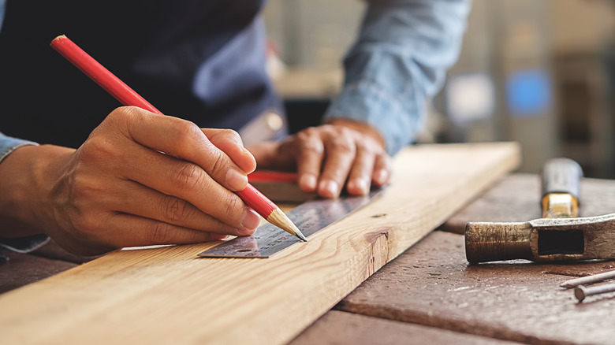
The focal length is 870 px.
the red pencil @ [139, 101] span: 17.2 cm.
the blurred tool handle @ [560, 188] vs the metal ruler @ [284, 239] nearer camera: The metal ruler.
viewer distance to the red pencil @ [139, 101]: 47.8 cm.
